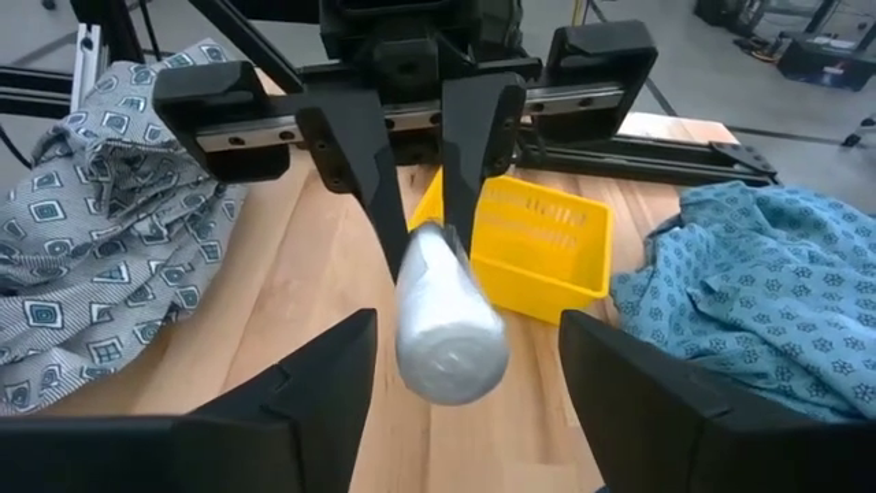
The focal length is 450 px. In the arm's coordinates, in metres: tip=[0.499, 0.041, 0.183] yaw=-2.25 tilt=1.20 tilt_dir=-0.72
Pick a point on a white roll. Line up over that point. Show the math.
White roll: pixel (452, 344)
Spot straight below the gripper: (477, 326)
Gap right in the image ≈ -0.008 m
Gap up in the image ≈ -0.013 m
Image right, in the arm's axes = (cos(yaw), sin(yaw)) = (cos(-2.25), sin(-2.25)) = (-0.628, -0.778)
Image up, in the arm's axes = (-sin(yaw), cos(yaw)) = (0.778, -0.628)
Move = gap right × image right + gap up × image up = -0.008 × (-0.628, -0.778) + (-0.013) × (0.778, -0.628) = (-0.005, 0.014) m
New position = tip + move = (0.499, 0.041) + (-0.005, 0.014) = (0.494, 0.055) m
Distance to move = √((-0.005)² + 0.014²) = 0.015 m
Lined up before moving (within 0.02 m)? 0.015 < 0.02, so yes
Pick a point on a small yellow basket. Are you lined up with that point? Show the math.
Small yellow basket: pixel (542, 228)
Spot straight below the gripper: (477, 326)
Gap right in the image ≈ 0.106 m
Gap up in the image ≈ 0.252 m
Image right, in the arm's axes = (cos(yaw), sin(yaw)) = (cos(-2.25), sin(-2.25)) = (-0.628, -0.778)
Image up, in the arm's axes = (-sin(yaw), cos(yaw)) = (0.778, -0.628)
Move = gap right × image right + gap up × image up = 0.106 × (-0.628, -0.778) + 0.252 × (0.778, -0.628) = (0.129, -0.241) m
New position = tip + move = (0.499, 0.041) + (0.129, -0.241) = (0.628, -0.200) m
Distance to move = √(0.129² + (-0.241)²) = 0.273 m
Lined up (within 0.02 m)? 0.273 ≥ 0.02, so no
